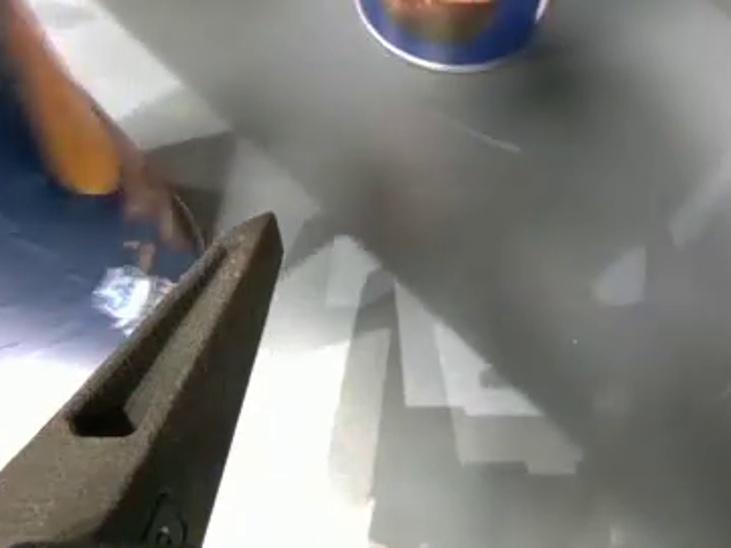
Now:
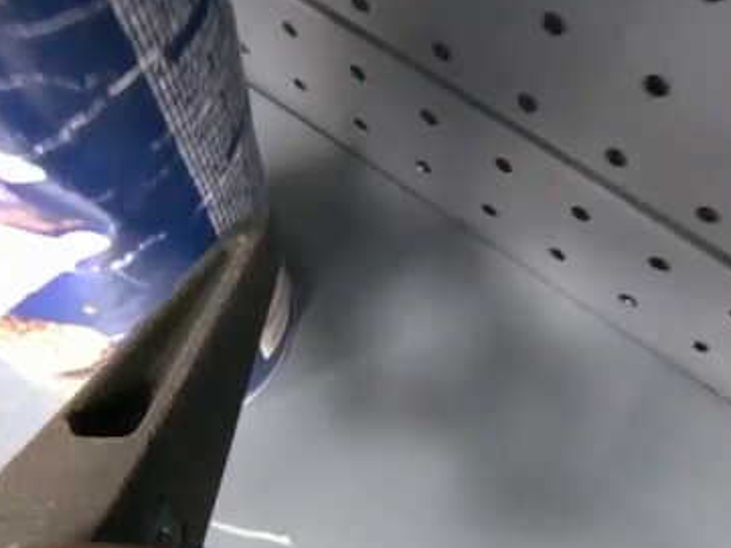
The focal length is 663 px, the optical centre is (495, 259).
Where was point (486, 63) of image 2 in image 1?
out of view
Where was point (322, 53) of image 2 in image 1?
out of view
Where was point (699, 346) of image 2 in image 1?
out of view
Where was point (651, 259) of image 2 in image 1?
out of view
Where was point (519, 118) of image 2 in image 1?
out of view
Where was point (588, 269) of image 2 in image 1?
out of view
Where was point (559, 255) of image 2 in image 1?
out of view
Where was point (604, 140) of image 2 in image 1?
out of view
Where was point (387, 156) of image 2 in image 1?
out of view
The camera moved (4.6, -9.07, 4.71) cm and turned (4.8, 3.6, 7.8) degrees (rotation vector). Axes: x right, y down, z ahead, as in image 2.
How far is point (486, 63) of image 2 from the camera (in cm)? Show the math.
Match in image 1: out of view, so can't triangulate
Estimated depth ≈ 16.3 cm
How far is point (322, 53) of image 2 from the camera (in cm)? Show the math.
Match in image 1: out of view, so can't triangulate
Estimated depth ≈ 20.8 cm
